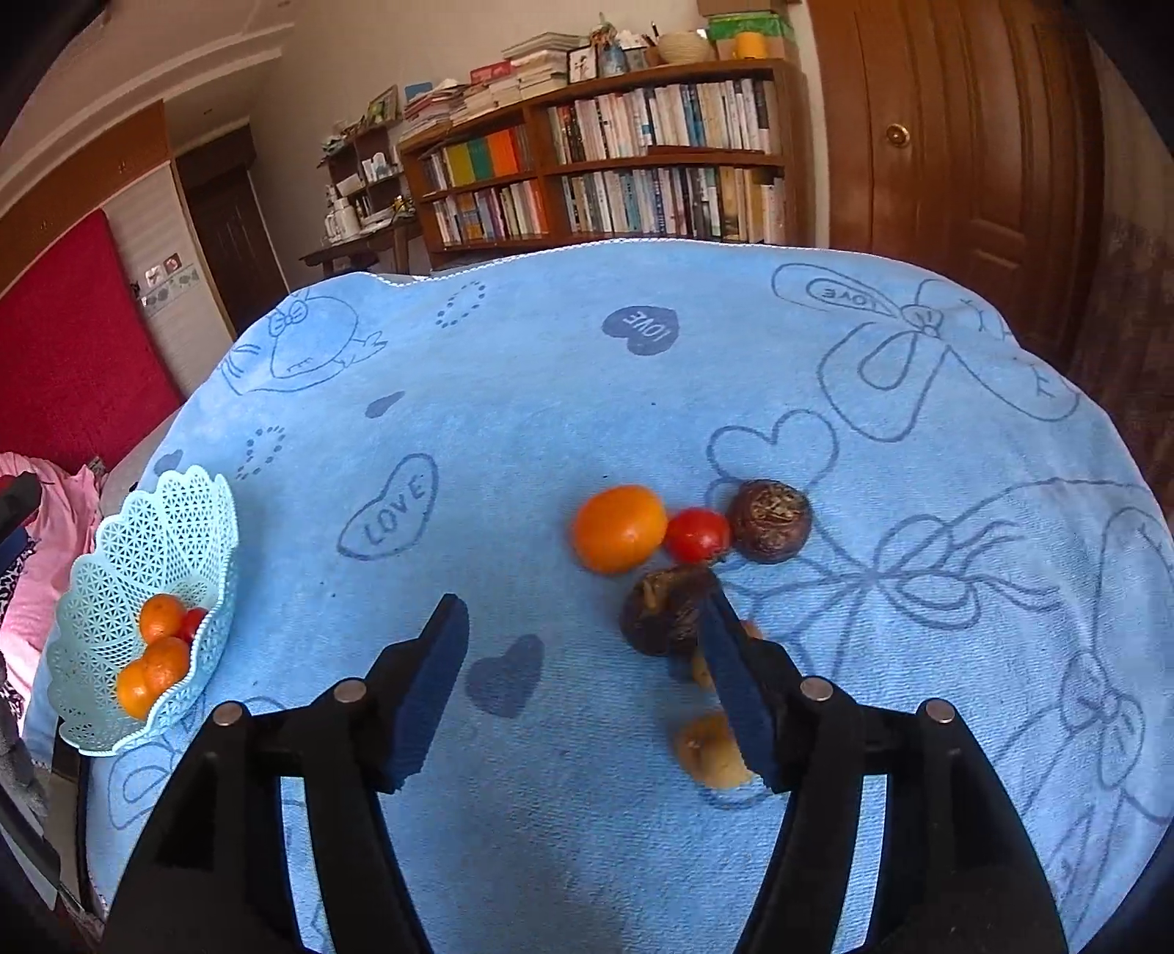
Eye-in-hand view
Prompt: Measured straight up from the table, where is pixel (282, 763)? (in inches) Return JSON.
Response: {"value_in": 4.1}

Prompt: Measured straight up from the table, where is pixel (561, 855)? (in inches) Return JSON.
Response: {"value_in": 0.0}

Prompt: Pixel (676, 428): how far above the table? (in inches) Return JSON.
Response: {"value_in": 0.0}

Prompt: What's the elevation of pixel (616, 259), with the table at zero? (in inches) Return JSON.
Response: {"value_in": 0.7}

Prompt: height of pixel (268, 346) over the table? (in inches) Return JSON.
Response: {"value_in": 2.4}

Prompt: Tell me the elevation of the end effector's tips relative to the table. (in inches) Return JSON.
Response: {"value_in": 2.0}

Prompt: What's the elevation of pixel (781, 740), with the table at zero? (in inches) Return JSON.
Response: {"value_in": 3.4}

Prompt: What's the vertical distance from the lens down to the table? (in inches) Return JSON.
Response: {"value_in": 6.6}

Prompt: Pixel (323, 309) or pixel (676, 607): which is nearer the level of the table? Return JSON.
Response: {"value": "pixel (676, 607)"}

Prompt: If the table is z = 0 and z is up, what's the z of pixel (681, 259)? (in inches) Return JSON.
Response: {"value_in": 0.6}

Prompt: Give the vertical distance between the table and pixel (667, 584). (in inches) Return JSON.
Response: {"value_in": 1.1}

